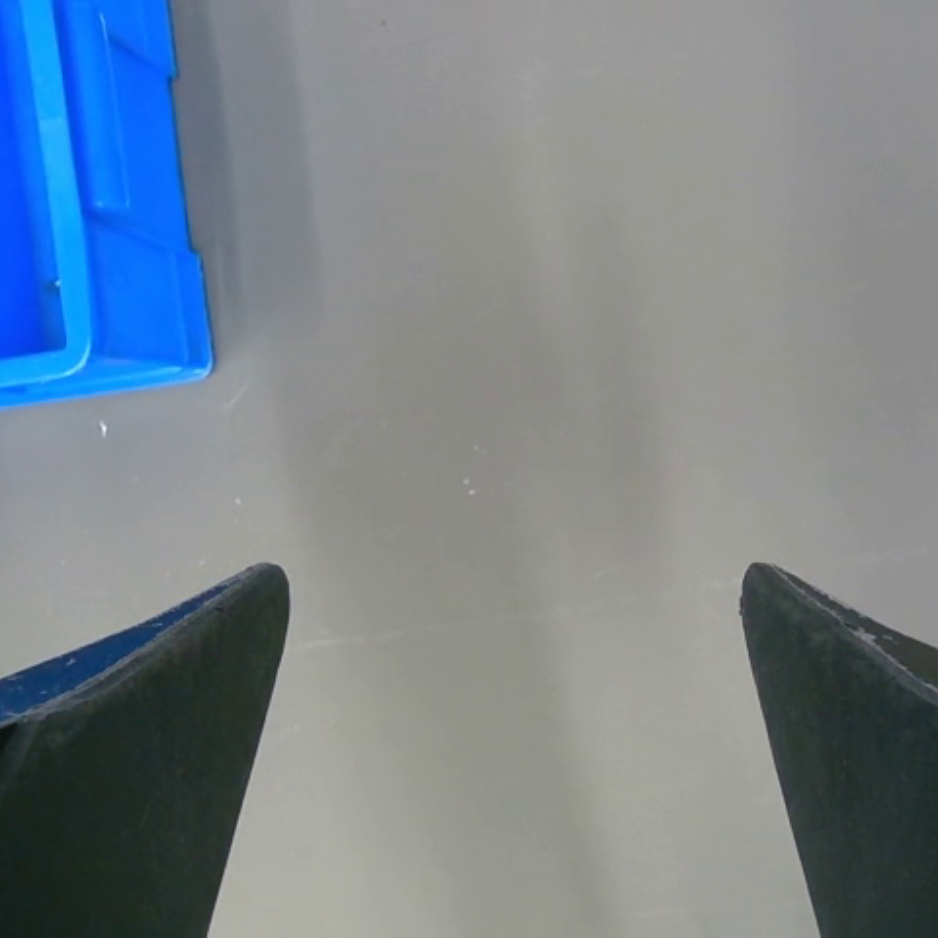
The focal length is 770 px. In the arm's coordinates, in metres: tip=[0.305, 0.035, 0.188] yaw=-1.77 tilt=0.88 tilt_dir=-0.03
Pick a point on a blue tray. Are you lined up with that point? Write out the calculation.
Blue tray: at (43, 327)
Going straight down, the gripper lands at: (601, 522)
Error right in the picture ~ -0.263 m
Error up in the picture ~ 0.089 m
Picture right, in the arm's axes = (cos(yaw), sin(yaw)) = (cos(-1.77), sin(-1.77)) = (-0.198, -0.980)
Picture up, in the arm's axes = (-sin(yaw), cos(yaw)) = (0.980, -0.198)
Move = error right * picture right + error up * picture up = -0.263 * (-0.198, -0.980) + 0.089 * (0.980, -0.198) = (0.139, 0.240) m
Target = tip + move = (0.305, 0.035) + (0.139, 0.240) = (0.444, 0.275) m
Length of the move = sqrt(0.139**2 + 0.240**2) = 0.277 m
Lined up (within 0.02 m)? 0.277 >= 0.02, so no
